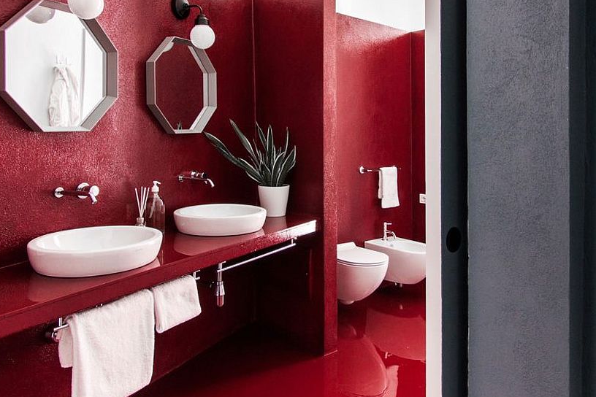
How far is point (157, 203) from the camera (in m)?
2.369
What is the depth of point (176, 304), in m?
1.949
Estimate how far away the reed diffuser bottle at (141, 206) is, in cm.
240.2
